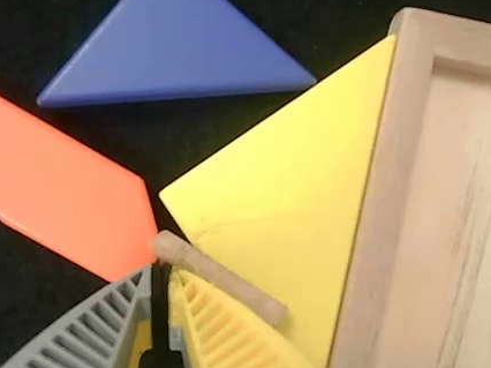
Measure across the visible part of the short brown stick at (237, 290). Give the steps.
Physical size: about 4.0 cm
Edges: (154, 240), (287, 321)
Apparent size = sqrt((287 - 154)^2 + (321 - 240)^2) = 156 px
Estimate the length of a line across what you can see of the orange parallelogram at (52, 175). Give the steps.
Physical size: about 2.6 cm
Edges: (20, 232), (74, 138)
Apparent size = sqrt((74 - 20)^2 + (232 - 138)^2) = 108 px
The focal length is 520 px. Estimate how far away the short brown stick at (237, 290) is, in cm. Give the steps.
Distance from the camera = focal length * physical size / apparent size = 520 * 4.0 / 156 = 13.3 cm
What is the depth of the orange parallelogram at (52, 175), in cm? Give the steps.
Distance from the camera = focal length * physical size / apparent size = 520 * 2.6 / 108 = 12.5 cm
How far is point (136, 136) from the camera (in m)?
0.137
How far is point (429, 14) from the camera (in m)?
0.136
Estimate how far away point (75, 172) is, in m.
0.127
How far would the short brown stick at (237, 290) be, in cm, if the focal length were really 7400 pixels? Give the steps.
Distance from the camera = focal length * physical size / apparent size = 7400 * 4.0 / 156 = 189.7 cm
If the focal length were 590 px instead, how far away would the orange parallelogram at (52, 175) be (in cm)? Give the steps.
Distance from the camera = focal length * physical size / apparent size = 590 * 2.6 / 108 = 14.2 cm
